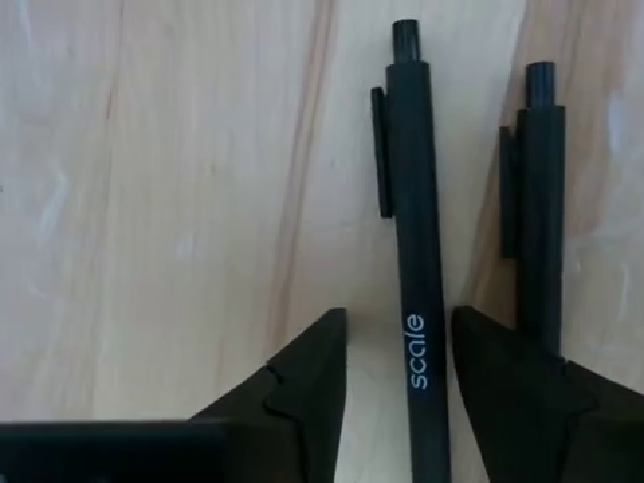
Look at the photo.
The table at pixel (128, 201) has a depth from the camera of 95 mm.
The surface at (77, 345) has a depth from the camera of 105 mm.
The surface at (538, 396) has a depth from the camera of 62 mm.
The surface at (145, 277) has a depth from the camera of 97 mm.
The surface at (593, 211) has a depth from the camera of 78 mm.
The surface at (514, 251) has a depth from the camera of 81 mm.
